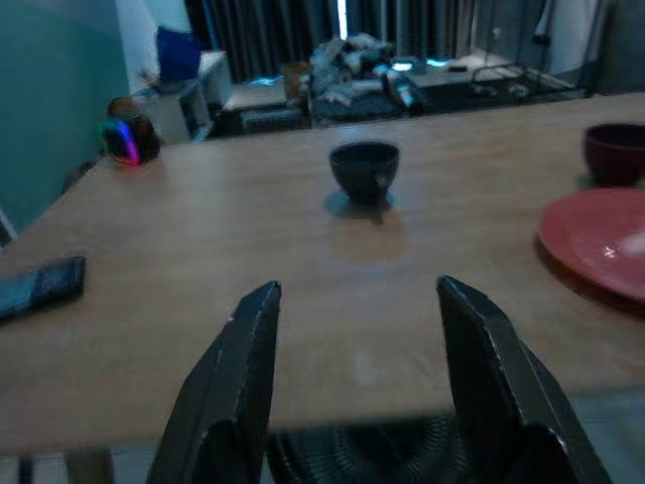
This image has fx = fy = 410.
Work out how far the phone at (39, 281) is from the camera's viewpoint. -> approx. 0.456 metres
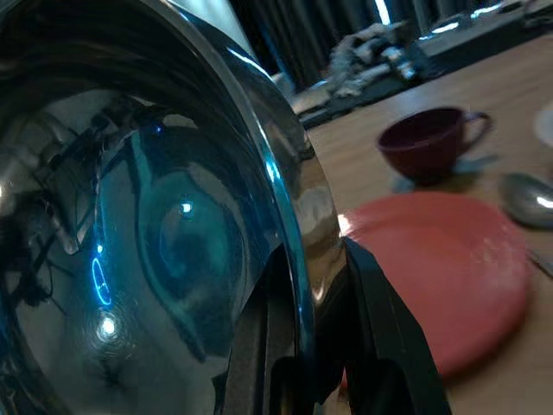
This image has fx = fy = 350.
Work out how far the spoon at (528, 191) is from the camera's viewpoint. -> approx. 0.314 metres
